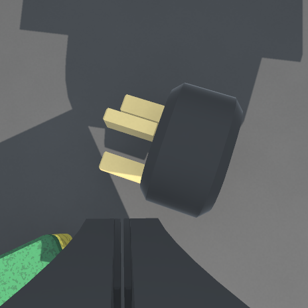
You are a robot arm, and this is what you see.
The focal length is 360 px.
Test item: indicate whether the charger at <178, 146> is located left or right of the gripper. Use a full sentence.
Aligning the TCP with the charger at <178, 146> requires a shift to the right.
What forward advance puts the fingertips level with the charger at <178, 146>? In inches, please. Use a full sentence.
The fingertips would come level with the charger at <178, 146> after a forward move of 0.7 in.
